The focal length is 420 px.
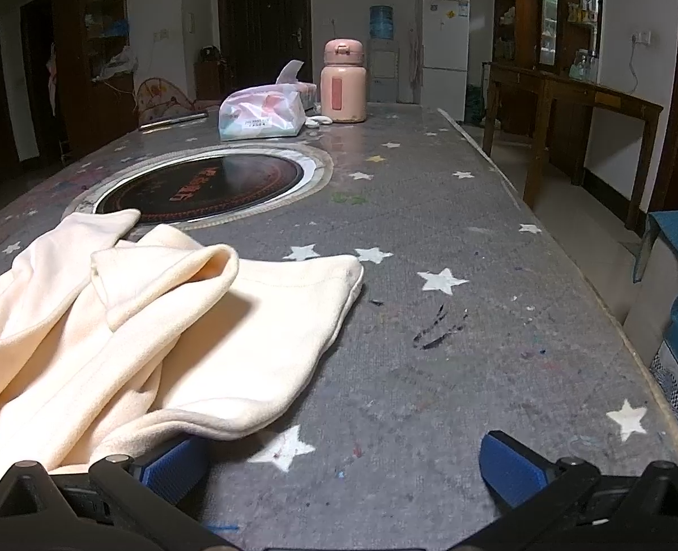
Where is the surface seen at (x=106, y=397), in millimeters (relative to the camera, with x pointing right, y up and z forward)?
(-85, -42, 132)

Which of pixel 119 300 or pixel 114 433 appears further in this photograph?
pixel 119 300

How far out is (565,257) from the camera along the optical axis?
0.282m

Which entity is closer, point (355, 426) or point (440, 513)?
point (440, 513)

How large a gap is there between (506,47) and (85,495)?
4871mm

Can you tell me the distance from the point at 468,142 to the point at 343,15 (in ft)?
14.475

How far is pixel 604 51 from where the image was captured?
81.75 inches

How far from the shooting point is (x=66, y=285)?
0.248m

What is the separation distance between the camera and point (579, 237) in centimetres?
191.1

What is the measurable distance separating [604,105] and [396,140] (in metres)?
1.802

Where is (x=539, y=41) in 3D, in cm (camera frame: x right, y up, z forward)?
(199.8, 247.4, 346.5)

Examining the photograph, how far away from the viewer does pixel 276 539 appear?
11.6 cm

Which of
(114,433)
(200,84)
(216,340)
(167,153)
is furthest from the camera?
(200,84)

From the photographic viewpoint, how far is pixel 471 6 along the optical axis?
3821mm

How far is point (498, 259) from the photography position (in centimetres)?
27.7

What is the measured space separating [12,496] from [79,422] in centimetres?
6.8

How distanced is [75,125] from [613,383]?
4090 millimetres

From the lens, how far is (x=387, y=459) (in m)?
0.144

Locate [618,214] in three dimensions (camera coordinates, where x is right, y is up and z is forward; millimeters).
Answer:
(1720, 435, 2183)

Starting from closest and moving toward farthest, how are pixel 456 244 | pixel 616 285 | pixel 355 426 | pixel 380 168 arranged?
pixel 355 426
pixel 456 244
pixel 380 168
pixel 616 285

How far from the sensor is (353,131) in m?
0.640

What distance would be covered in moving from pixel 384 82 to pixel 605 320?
4.664m

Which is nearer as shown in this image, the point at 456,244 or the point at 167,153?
the point at 456,244
